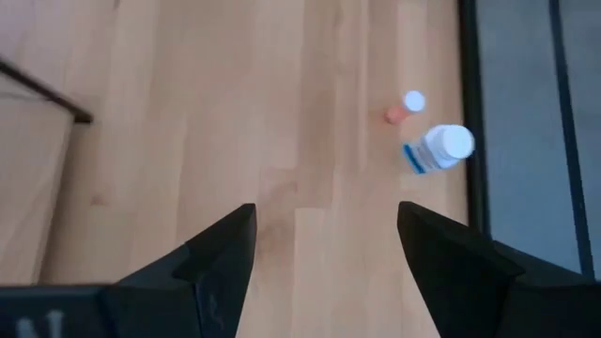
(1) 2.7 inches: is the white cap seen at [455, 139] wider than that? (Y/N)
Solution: N
